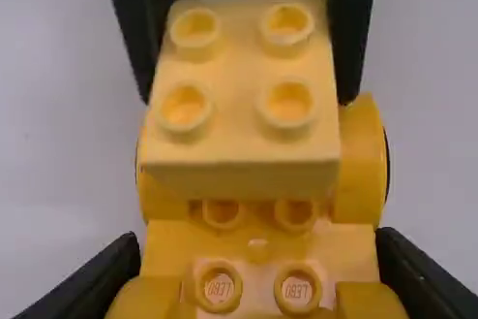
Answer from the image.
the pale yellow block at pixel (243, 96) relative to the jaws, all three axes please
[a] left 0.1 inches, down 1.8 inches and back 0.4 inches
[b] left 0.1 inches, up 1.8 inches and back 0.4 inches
b
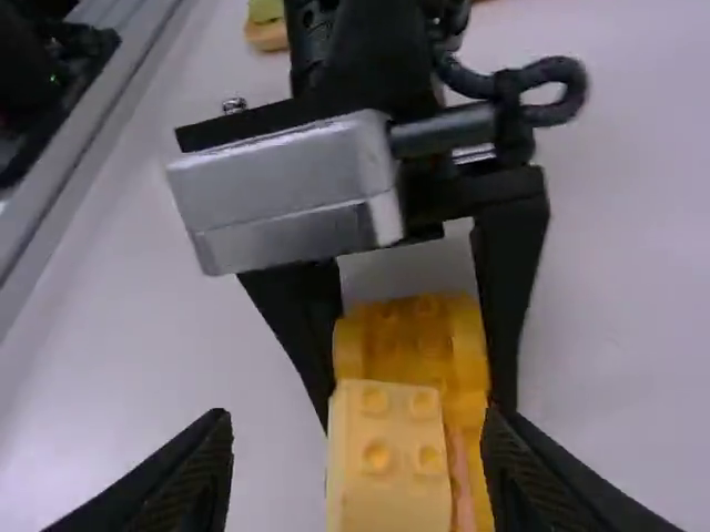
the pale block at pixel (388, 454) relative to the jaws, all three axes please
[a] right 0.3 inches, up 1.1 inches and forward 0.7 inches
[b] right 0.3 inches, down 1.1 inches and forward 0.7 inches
b
